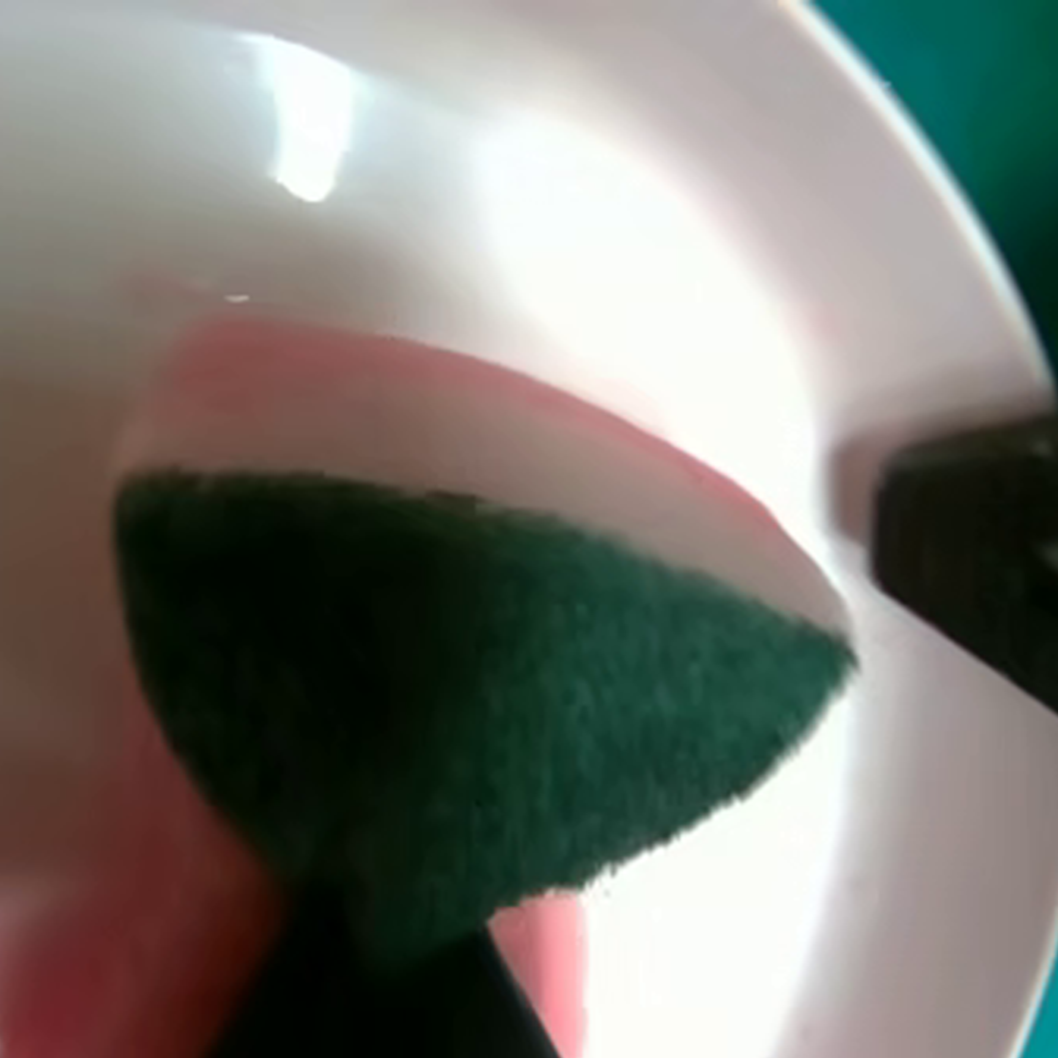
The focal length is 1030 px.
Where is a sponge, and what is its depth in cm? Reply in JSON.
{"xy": [489, 643], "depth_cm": 7.1}
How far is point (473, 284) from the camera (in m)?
0.094
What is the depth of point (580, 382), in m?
0.097
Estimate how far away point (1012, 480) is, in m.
0.087
